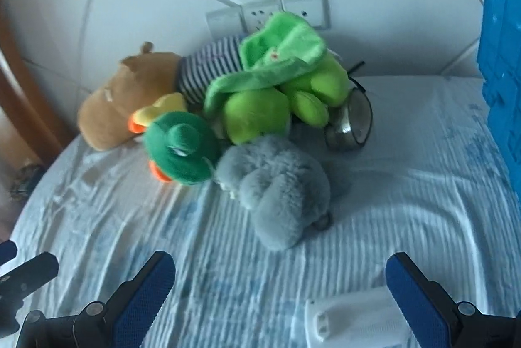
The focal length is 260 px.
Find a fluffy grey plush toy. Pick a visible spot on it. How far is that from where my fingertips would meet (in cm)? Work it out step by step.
Where the fingertips would meet: at (282, 248), depth ~ 12.9 cm
Fluffy grey plush toy: at (287, 190), depth ~ 27.4 cm
Forward = object depth - fingertip depth = 27.4 - 12.9 = 14.5 cm
Right of the fingertips ~ 0.6 cm
Down from the fingertips ~ -2.4 cm
Total distance = sqrt(forward**2 + right**2 + down**2) = sqrt(14.5**2 + 0.6**2 + (-2.4)**2) = 14.7 cm
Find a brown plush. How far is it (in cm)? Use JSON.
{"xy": [144, 77], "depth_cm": 38.0}
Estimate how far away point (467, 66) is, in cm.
48.4
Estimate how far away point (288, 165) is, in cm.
28.4
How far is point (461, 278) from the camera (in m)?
0.221
